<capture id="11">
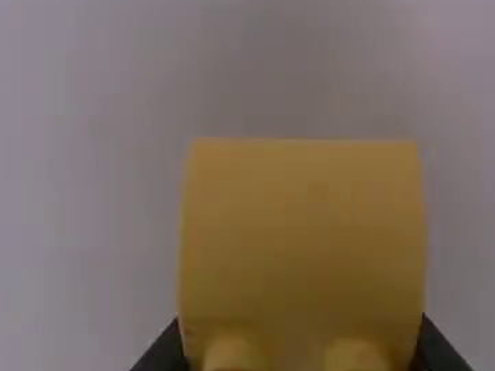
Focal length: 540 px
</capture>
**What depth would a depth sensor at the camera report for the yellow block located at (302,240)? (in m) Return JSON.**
{"result_m": 0.073}

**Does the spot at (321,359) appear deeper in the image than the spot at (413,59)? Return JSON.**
{"result": false}

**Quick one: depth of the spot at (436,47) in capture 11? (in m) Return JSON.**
{"result_m": 0.126}

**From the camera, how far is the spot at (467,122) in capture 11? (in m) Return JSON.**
{"result_m": 0.131}

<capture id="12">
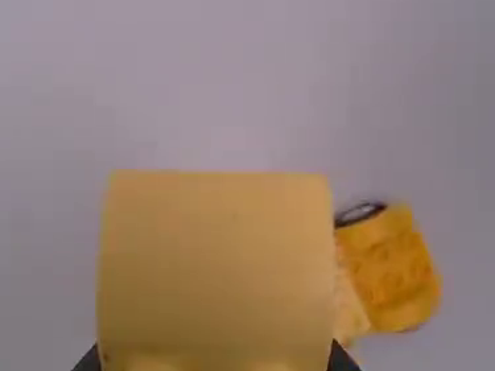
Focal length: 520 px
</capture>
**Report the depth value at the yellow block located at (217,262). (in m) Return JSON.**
{"result_m": 0.070}

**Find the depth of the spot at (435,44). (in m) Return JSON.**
{"result_m": 0.297}

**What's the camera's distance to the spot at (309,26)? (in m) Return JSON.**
{"result_m": 0.284}

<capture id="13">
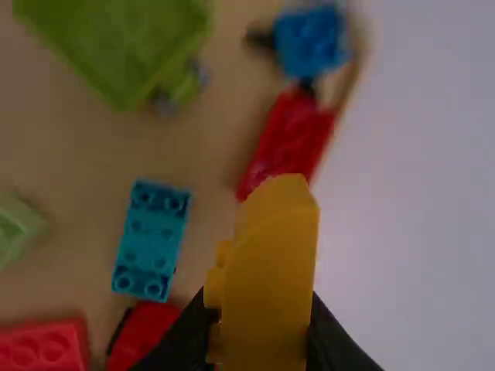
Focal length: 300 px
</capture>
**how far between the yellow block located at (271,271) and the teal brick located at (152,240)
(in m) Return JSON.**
{"result_m": 0.115}

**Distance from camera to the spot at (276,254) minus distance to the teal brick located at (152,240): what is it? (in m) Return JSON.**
{"result_m": -0.098}

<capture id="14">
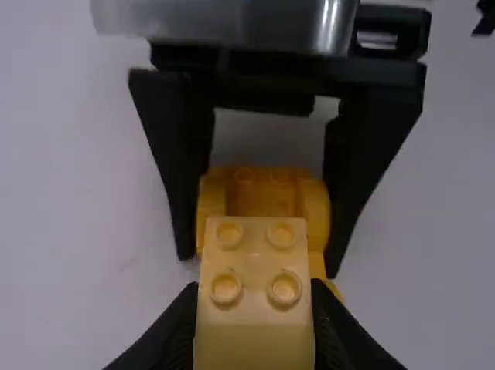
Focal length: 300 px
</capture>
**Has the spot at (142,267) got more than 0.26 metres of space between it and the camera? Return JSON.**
{"result": false}

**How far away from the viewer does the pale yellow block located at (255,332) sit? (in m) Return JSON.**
{"result_m": 0.080}

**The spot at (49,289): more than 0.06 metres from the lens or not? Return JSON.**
{"result": true}

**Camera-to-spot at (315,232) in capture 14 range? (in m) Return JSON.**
{"result_m": 0.120}

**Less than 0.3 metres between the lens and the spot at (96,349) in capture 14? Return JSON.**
{"result": true}

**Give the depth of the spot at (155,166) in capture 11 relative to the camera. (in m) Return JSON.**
{"result_m": 0.146}

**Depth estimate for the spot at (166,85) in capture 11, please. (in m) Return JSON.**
{"result_m": 0.139}

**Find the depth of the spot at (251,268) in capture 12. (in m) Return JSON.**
{"result_m": 0.071}

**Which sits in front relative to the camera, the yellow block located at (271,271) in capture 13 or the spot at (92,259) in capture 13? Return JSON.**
{"result": "yellow block located at (271,271) in capture 13"}

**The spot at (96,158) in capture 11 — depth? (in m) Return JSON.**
{"result_m": 0.148}

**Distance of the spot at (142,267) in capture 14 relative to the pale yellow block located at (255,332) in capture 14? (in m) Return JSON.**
{"result_m": 0.083}

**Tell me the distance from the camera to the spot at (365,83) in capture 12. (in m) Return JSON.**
{"result_m": 0.288}

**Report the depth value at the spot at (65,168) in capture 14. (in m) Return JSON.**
{"result_m": 0.169}

